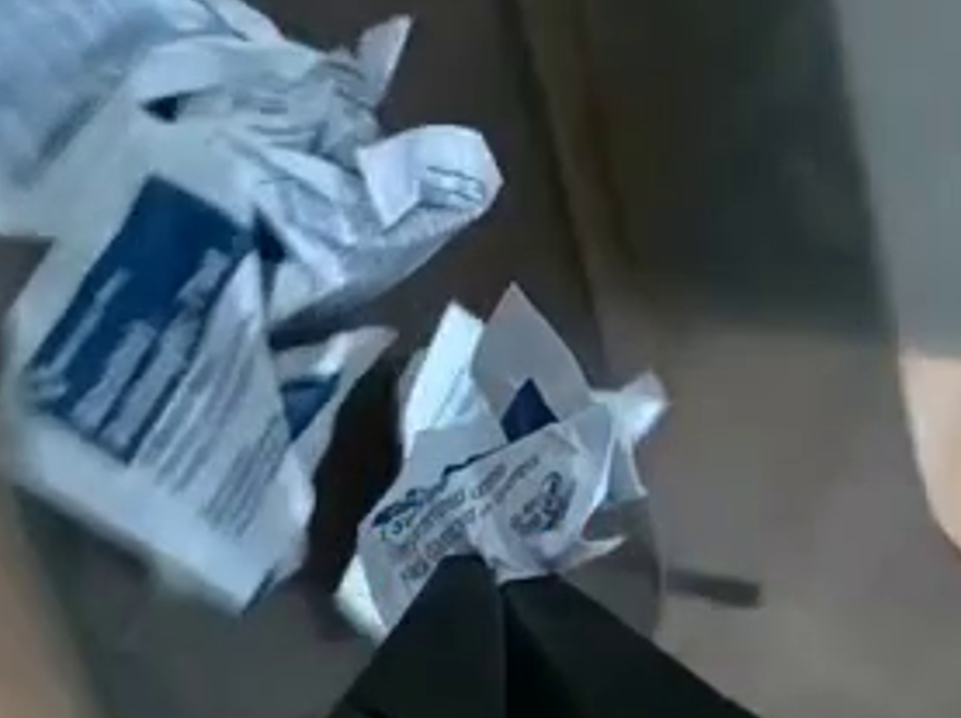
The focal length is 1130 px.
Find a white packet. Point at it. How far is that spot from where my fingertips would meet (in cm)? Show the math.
Where the fingertips would meet: pixel (484, 596), depth ≈ 11.0 cm
White packet: pixel (157, 421), depth ≈ 13.9 cm
Ahead = object depth - fingertip depth = 13.9 - 11.0 = 2.9 cm
Right of the fingertips ≈ -3.8 cm
Down from the fingertips ≈ -1.6 cm
Distance = √(ahead² + right² + down²) = √(2.9² + (-3.8)² + (-1.6)²) = 5.0 cm
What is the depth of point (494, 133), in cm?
19.4
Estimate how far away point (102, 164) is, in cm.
14.3
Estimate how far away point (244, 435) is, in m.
0.15
